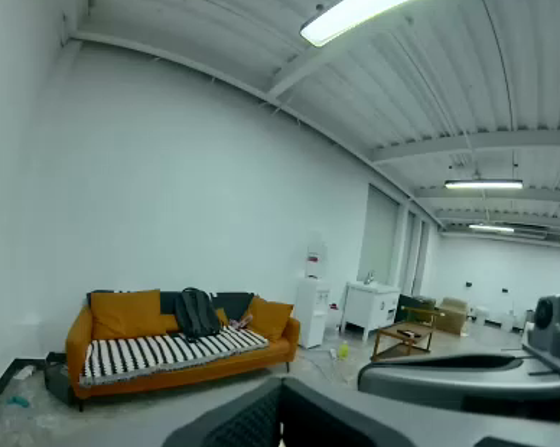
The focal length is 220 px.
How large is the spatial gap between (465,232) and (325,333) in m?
5.074

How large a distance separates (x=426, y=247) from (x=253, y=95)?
5280mm

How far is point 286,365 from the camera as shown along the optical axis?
1.747 m

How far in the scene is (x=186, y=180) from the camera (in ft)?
6.095

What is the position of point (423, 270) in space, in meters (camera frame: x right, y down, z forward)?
(3.706, 1.072, 4.922)

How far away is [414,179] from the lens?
395.8 centimetres

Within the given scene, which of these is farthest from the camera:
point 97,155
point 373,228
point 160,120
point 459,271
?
point 459,271

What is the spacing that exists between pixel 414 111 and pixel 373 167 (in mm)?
1520

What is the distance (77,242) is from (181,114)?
1.383 metres

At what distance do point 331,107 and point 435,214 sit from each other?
14.461 feet

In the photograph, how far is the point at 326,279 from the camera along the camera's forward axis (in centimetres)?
260.7

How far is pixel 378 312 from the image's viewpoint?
291.2 cm

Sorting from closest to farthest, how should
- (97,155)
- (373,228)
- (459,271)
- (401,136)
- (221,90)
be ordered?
(97,155) → (221,90) → (401,136) → (373,228) → (459,271)

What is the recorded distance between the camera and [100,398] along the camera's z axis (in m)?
0.873

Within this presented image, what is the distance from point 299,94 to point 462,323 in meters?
4.934

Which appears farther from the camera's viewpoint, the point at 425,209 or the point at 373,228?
the point at 425,209

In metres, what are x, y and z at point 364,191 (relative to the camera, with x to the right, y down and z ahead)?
(1.384, -0.566, 3.524)

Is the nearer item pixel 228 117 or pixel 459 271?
pixel 228 117

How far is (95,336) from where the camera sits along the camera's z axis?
105.3 cm

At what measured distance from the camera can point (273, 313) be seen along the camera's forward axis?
1.771 meters

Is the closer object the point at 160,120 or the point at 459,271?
the point at 160,120

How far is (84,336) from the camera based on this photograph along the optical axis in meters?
0.896

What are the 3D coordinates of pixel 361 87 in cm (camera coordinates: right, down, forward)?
(83.3, -145.3, 211.1)
